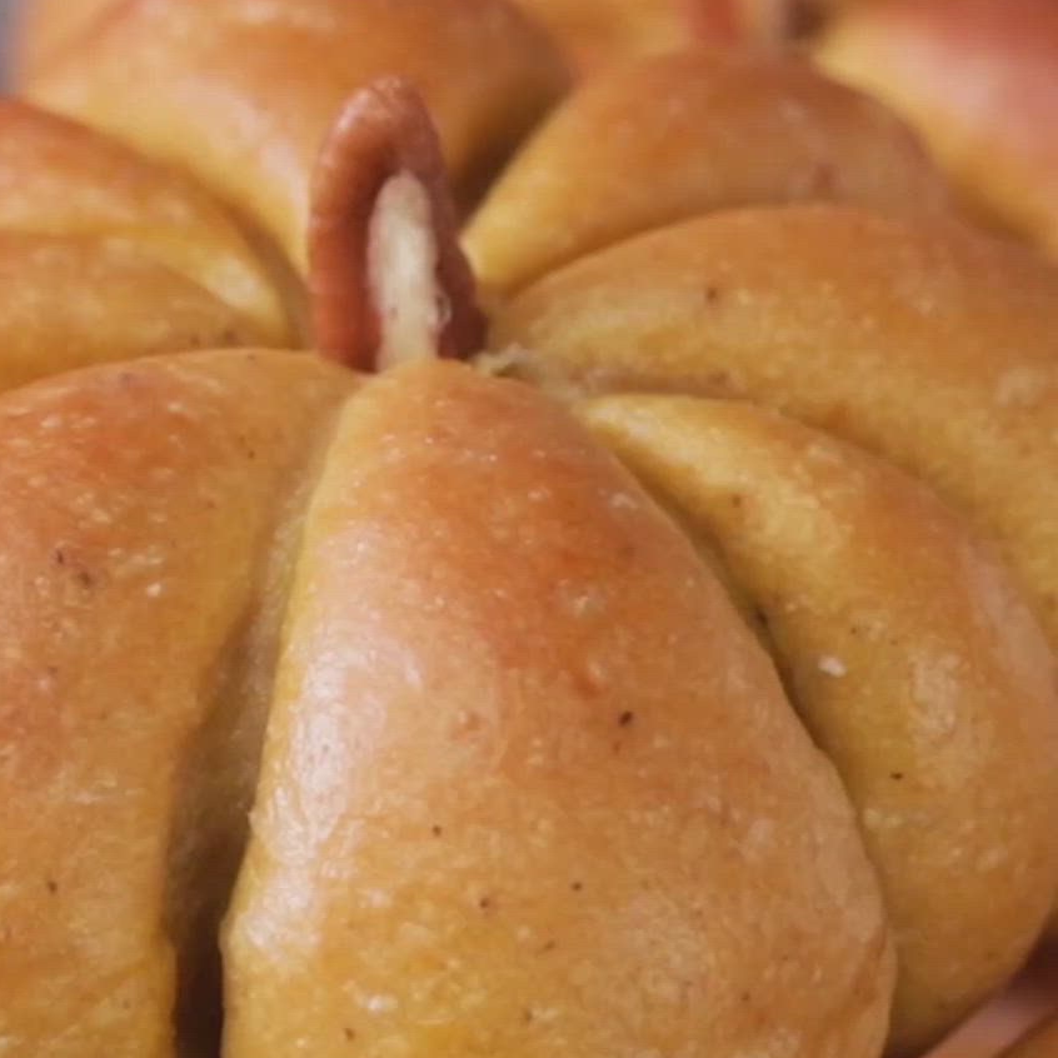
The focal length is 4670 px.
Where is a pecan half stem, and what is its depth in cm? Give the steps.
Location: (388, 239)
Edges: (374, 84), (400, 364)
Apparent size = sqrt((400 - 374)^2 + (364 - 84)^2) = 281 px
True size ≈ 1.6 cm
Distance from the camera = focal length * true size / apparent size = 4670 * 1.6 / 281 = 26.6 cm
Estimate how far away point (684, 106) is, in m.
0.285
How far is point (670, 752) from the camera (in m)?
0.247
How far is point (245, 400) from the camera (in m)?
0.260
